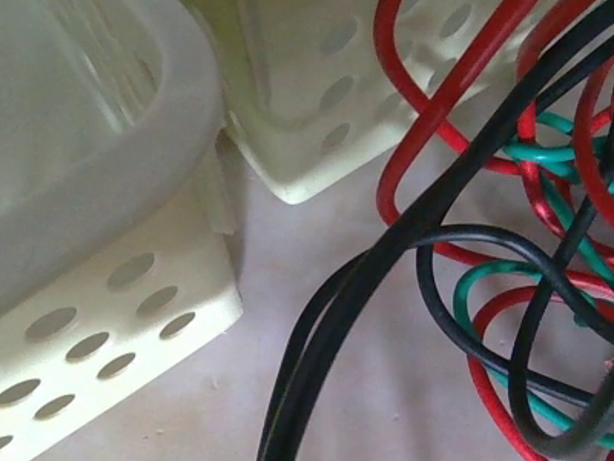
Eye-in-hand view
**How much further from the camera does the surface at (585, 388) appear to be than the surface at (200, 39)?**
Around 59 mm deeper.

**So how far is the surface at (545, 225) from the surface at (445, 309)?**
I'd say 32 mm.

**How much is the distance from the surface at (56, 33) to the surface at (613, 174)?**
160 mm or so.

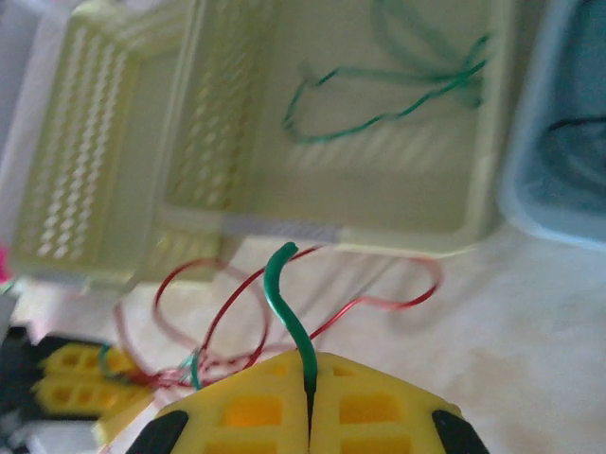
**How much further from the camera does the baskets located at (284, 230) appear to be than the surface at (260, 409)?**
Around 128 mm deeper.

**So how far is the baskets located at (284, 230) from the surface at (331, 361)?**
I'd say 121 mm.

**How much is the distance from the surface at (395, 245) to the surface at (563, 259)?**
108 mm or so.

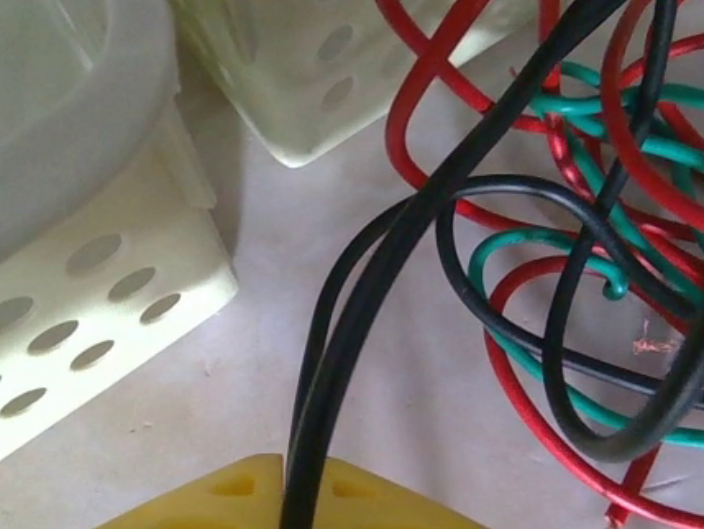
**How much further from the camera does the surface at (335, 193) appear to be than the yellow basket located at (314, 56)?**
Around 33 mm deeper.

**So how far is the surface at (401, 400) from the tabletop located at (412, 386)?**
I'd say 3 mm.

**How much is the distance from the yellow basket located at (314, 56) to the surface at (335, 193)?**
39 mm or so.

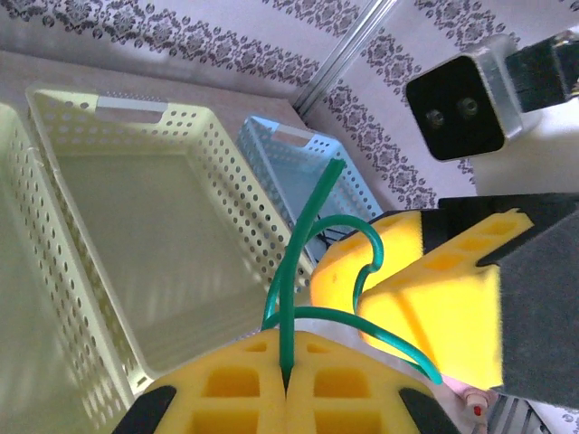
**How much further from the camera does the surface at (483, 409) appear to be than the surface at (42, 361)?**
Around 236 mm deeper.

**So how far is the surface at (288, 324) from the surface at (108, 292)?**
I'd say 214 mm.

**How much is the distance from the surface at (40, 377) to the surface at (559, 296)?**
321 mm or so.

